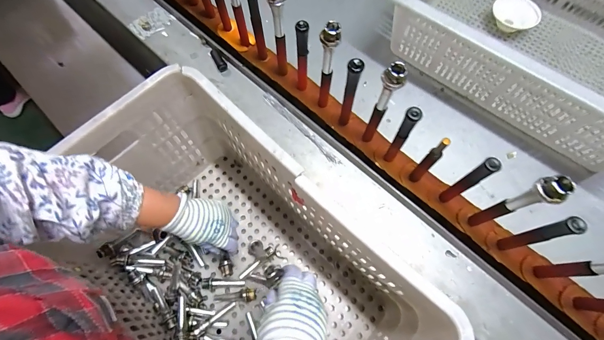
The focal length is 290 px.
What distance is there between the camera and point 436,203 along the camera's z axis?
0.45 metres

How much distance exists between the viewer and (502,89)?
1.573 feet

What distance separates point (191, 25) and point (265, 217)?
0.44 m

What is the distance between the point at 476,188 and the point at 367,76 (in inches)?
10.87

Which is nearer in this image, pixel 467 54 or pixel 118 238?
pixel 467 54

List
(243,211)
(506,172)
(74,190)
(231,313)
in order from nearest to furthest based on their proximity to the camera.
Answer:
(74,190) < (506,172) < (231,313) < (243,211)

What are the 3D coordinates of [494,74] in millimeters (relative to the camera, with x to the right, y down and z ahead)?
(306, -152, 458)

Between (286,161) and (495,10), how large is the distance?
571 mm

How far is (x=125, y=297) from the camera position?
496mm

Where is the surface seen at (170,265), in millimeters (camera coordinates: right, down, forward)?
(-268, 194, 589)

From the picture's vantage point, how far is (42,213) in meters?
0.32

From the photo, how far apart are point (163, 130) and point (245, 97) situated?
15.9cm

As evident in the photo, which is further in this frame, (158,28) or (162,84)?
(158,28)

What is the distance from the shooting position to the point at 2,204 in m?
0.29

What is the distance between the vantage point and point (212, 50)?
0.58 metres

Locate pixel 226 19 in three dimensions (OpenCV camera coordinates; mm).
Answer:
(-146, -290, 558)

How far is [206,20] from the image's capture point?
59.8 cm

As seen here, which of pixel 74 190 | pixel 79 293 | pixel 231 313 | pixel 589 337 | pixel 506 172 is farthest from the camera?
pixel 231 313

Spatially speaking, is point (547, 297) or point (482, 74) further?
point (482, 74)

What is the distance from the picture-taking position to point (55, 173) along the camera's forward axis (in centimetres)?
33.2

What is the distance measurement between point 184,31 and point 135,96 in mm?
272

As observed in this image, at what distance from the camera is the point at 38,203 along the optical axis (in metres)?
0.31

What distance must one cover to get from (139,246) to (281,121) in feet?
1.26
